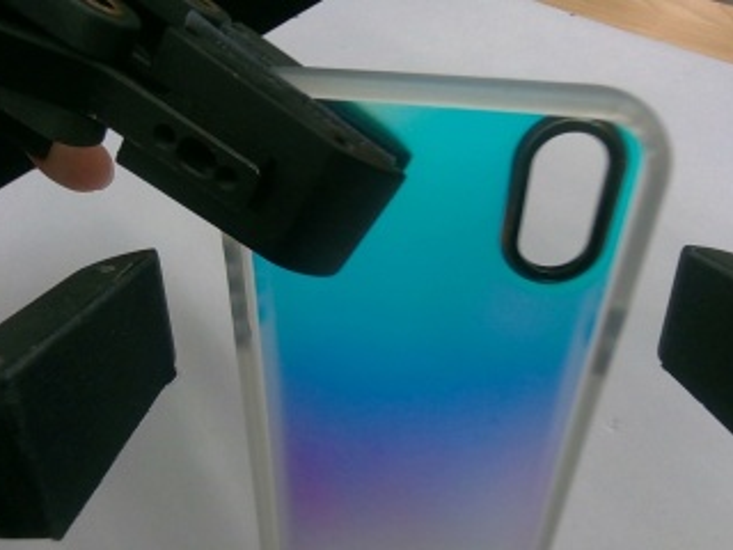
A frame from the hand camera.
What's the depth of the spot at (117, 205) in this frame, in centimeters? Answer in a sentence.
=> The spot at (117, 205) sits 33.5 centimeters from the camera.
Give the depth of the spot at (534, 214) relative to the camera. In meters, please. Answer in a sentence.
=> The range from the camera to the spot at (534, 214) is 0.270 meters.
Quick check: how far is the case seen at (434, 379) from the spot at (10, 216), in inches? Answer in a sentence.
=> The actual distance between the case seen at (434, 379) and the spot at (10, 216) is close to 14.6 inches.
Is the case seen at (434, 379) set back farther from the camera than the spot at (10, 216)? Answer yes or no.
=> No
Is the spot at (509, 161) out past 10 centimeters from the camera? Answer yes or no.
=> No
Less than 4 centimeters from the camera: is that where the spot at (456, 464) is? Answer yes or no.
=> No
